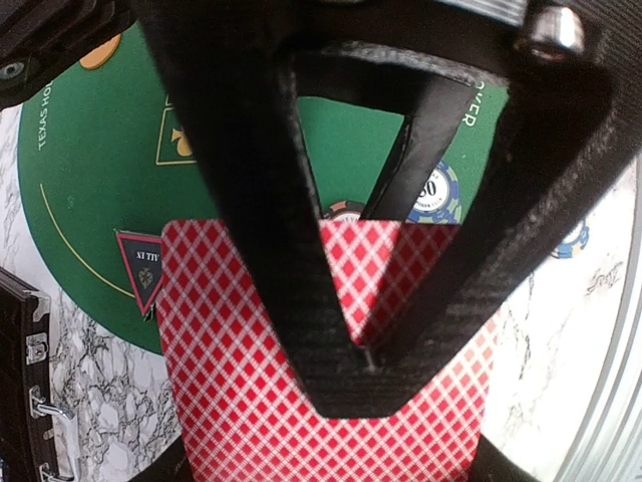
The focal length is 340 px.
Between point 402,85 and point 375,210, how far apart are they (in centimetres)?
3.5

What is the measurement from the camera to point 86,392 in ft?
0.736

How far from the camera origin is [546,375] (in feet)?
0.605

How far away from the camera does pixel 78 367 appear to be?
225 millimetres

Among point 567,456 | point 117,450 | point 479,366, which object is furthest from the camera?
point 117,450

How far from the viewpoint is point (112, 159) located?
220 millimetres

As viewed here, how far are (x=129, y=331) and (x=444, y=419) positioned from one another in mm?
233

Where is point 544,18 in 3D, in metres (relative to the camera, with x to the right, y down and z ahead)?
(0.023, -0.025, 0.025)

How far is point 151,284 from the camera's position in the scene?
0.203 meters

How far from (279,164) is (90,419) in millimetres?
326

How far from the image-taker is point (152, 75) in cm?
21.8

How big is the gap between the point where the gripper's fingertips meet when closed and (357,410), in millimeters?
46

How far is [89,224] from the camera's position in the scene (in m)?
0.222

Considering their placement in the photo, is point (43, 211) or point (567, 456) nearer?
point (567, 456)

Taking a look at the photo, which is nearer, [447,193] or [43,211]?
[447,193]

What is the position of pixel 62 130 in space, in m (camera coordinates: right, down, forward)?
(-0.239, -0.106, 0.228)

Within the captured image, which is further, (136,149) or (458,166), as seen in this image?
(136,149)

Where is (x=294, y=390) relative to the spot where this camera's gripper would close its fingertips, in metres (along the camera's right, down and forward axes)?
(-0.007, -0.027, -0.035)

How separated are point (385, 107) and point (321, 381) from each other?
0.225 ft

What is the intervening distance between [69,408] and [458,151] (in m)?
0.384

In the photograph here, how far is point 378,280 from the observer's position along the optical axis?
2.21 inches

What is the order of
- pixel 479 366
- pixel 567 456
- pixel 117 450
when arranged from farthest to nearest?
pixel 117 450 → pixel 567 456 → pixel 479 366

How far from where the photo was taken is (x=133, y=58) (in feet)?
0.723

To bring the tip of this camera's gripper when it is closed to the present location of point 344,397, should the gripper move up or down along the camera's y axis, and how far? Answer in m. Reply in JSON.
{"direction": "up", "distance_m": 0.029}

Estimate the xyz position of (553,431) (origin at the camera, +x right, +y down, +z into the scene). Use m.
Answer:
(0.163, 0.132, 0.182)

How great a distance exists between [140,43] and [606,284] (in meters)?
0.405

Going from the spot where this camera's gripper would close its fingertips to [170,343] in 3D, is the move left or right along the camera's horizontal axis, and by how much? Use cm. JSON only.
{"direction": "left", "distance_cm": 3.0}
